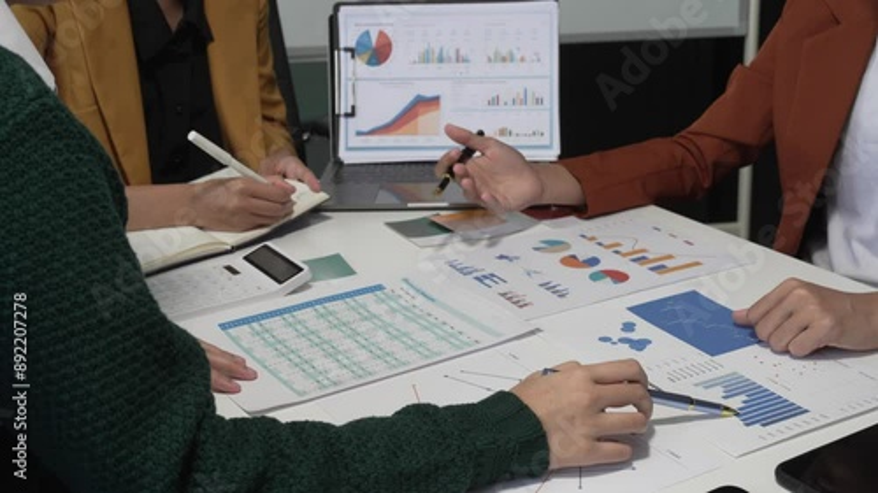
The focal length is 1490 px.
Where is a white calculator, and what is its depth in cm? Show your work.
Pixel: (227, 281)
Endpoints: (153, 295), (306, 265)
Span in the image = sqrt((306 - 153)^2 + (295 - 265)^2) = 156 px
Real span: about 14.1 cm
Distance = focal length * real span / span in the image = 1490 * 14.1 / 156 = 134.7 cm
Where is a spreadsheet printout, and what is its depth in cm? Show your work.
Pixel: (350, 337)
Endpoints: (195, 334), (525, 323)
Span in the image = sqrt((525 - 195)^2 + (334 - 323)^2) = 330 px
Real span: about 27.7 cm
Distance = focal length * real span / span in the image = 1490 * 27.7 / 330 = 125.1 cm
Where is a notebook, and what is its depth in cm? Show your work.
Pixel: (208, 241)
Endpoints: (137, 257), (327, 195)
Span in the image = sqrt((327 - 137)^2 + (257 - 195)^2) = 200 px
Real span: about 18.9 cm
Distance = focal length * real span / span in the image = 1490 * 18.9 / 200 = 140.8 cm
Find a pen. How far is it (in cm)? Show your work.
Pixel: (680, 400)
Endpoints: (543, 371), (738, 413)
Span in the image = sqrt((738 - 543)^2 + (413 - 371)^2) = 199 px
Real span: about 15.0 cm
Distance = focal length * real span / span in the image = 1490 * 15.0 / 199 = 112.3 cm
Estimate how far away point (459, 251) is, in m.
1.44
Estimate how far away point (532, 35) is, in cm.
172.9
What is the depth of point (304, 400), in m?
1.15
